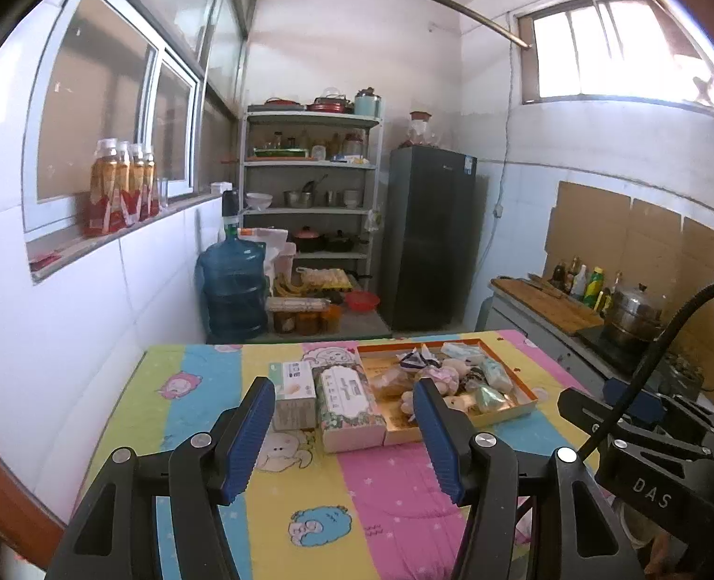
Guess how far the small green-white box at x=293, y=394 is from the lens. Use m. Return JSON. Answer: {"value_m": 0.373}
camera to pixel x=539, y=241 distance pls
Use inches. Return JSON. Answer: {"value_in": 65.6}
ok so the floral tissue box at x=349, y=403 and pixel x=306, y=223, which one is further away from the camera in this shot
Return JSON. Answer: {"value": "pixel x=306, y=223"}
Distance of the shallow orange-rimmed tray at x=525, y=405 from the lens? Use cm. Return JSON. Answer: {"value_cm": 41.8}
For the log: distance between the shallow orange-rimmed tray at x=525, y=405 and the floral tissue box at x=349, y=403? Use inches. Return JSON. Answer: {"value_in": 12.4}
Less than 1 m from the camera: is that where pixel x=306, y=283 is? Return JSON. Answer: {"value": false}
